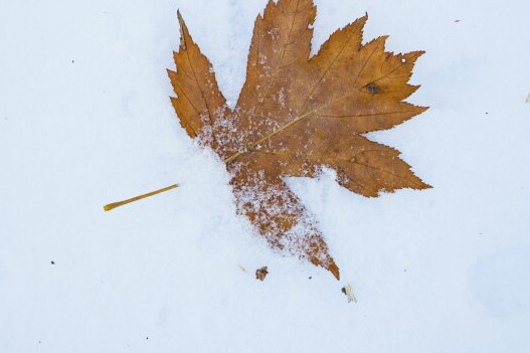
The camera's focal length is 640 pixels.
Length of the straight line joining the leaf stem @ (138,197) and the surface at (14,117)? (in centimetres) Close to 7.6 cm.
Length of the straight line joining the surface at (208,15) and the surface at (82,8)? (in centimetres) Close to 6.3 cm.
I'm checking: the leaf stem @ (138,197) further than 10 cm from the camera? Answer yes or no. yes
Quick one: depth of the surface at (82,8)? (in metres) Somewhere near 0.316 m.
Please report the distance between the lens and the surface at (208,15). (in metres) The depth is 0.313 m.
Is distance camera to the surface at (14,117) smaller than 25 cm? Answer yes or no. no
